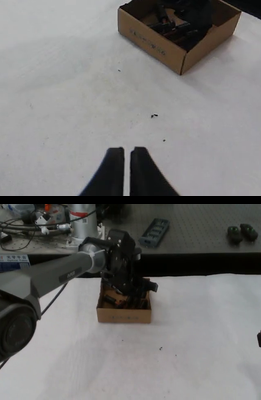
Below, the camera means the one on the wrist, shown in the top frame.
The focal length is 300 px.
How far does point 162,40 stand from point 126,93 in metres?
0.099

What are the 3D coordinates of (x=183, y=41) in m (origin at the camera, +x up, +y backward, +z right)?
(0.097, -0.510, 0.091)

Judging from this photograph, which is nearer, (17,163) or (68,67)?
(17,163)

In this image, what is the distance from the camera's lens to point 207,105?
0.442 m

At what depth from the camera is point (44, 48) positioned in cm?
51.1

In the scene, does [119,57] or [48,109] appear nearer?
[48,109]

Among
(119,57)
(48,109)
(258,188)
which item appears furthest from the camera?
(119,57)

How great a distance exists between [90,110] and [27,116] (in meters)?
0.090

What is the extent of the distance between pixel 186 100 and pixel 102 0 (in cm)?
28.7

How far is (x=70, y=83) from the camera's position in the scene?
0.464 meters

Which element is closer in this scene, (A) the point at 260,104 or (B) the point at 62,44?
(A) the point at 260,104

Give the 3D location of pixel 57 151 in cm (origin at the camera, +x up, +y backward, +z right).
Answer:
(-7.1, -39.3, -9.6)

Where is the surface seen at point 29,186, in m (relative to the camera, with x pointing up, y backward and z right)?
(-0.108, -0.364, -0.122)

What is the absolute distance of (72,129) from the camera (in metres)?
0.414

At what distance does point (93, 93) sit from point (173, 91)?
0.404ft

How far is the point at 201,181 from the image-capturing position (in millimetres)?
371

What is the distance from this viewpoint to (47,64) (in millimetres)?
489

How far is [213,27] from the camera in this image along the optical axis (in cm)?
54.3

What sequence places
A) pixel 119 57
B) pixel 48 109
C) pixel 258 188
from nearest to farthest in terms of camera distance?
1. pixel 258 188
2. pixel 48 109
3. pixel 119 57

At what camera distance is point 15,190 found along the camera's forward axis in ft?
1.186

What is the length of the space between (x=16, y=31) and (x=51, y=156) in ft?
0.878

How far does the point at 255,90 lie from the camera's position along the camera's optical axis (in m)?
0.461

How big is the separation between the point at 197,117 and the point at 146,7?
24.2cm
